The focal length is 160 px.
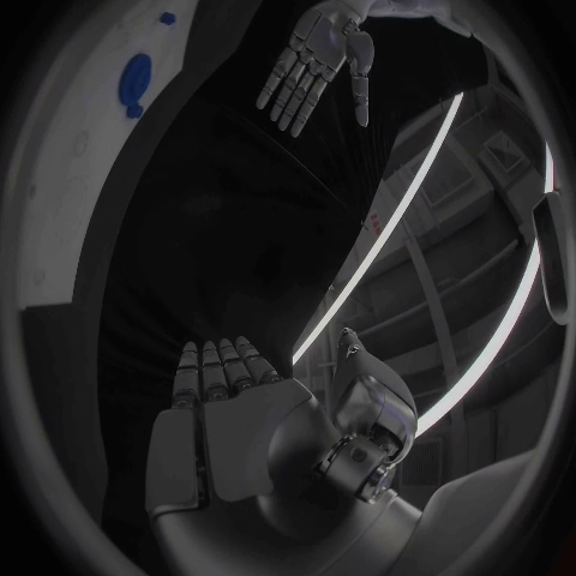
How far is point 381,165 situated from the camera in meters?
1.025
